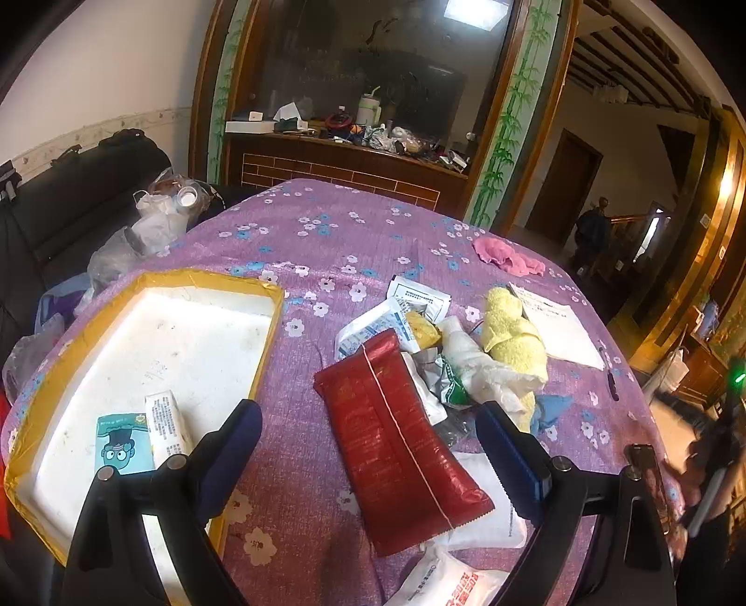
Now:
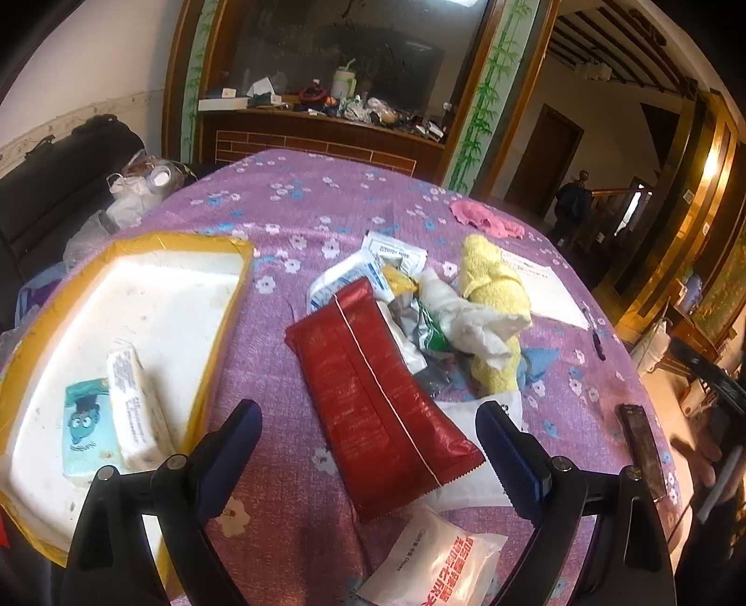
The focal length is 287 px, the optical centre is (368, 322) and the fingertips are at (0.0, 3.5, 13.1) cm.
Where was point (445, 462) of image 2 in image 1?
[458, 508]
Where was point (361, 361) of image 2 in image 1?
[386, 414]
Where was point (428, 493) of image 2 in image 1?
[440, 535]
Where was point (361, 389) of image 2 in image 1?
[385, 439]
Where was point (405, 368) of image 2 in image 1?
[427, 421]
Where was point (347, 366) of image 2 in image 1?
[373, 418]
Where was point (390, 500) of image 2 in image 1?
[405, 539]
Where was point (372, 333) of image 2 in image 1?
[398, 388]
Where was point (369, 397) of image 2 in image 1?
[393, 448]
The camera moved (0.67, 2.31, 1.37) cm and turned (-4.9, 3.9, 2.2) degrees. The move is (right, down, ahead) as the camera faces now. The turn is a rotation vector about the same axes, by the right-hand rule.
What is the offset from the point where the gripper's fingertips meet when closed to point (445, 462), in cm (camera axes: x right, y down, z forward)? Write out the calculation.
Same point in image 1: (458, 508)
Lens distortion: too large to triangulate
Depth ~ 15.0 cm
Right of the camera ~ 4.5 cm
Down from the camera ~ 8.2 cm
Offset = (right, down, depth) - fingertips = (4.5, 8.2, 15.0) - (0.0, 3.5, 13.1) = (4.5, 4.7, 1.9) cm
Between the fingers? no
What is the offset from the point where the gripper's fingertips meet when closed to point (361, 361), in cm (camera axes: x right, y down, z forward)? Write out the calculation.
Same point in image 1: (386, 414)
Lens distortion: too large to triangulate
Depth ~ 19.5 cm
Right of the camera = (x - centre x) * depth / focal length = (361 - 368) * 19.5 / 287 = -0.5 cm
Down from the camera = (y - centre y) * depth / focal length = (361 - 322) * 19.5 / 287 = 2.6 cm
Offset = (right, down, depth) - fingertips = (-0.5, 2.6, 19.5) - (0.0, 3.5, 13.1) = (-0.5, -0.9, 6.4) cm
Between the fingers? no
